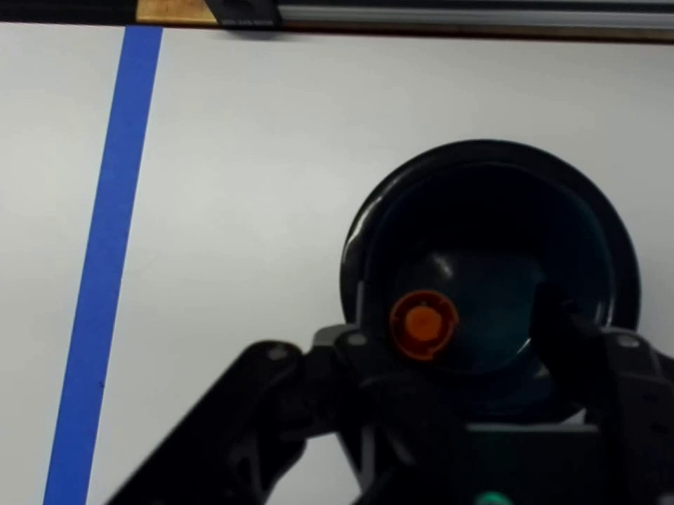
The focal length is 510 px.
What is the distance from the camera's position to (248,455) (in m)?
0.094

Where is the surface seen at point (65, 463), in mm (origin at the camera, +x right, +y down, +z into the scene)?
(-145, 113, 283)

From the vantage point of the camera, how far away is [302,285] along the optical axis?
0.280m

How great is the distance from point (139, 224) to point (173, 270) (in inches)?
1.35

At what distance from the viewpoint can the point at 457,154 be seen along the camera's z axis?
0.183 metres

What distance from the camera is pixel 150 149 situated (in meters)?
0.305

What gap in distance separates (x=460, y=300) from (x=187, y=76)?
204mm

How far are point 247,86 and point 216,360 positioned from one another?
157mm

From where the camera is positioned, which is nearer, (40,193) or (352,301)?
(352,301)

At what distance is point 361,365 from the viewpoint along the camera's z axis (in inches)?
4.42

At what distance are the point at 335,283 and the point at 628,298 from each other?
147mm

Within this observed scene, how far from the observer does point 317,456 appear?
263 millimetres

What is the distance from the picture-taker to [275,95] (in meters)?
0.299

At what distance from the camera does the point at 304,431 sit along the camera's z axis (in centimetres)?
11.8

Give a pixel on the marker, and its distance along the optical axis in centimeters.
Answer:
(423, 325), 13.7 centimeters

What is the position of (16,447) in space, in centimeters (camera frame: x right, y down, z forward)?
(-17.3, 10.6, 28.8)

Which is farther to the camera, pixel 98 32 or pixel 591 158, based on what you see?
pixel 98 32

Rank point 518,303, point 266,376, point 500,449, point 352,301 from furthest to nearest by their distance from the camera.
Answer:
point 518,303 > point 352,301 > point 266,376 > point 500,449
